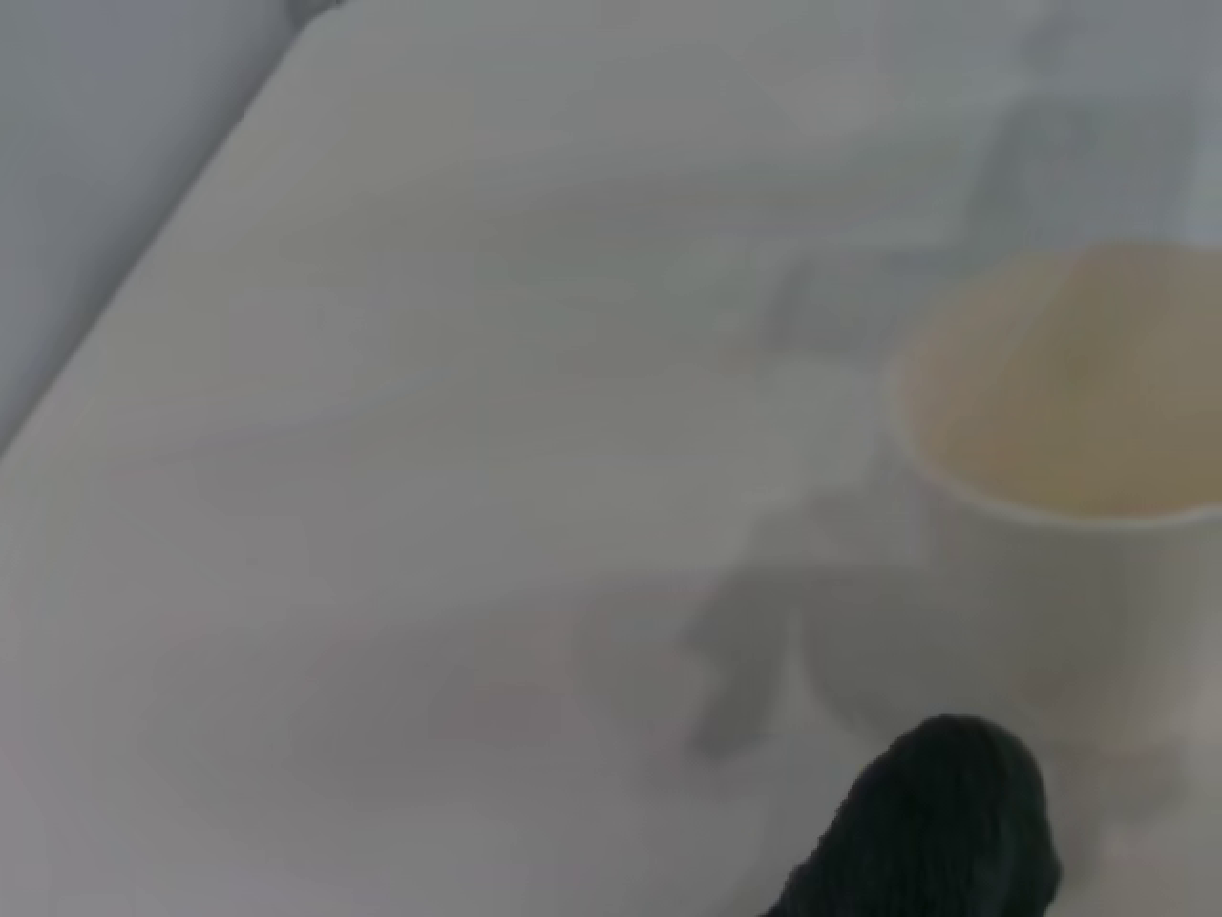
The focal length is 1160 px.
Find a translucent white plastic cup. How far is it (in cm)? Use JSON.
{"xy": [1054, 535], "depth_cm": 18.3}
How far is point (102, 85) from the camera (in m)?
0.50
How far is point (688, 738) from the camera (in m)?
0.27
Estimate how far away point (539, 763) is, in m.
0.27
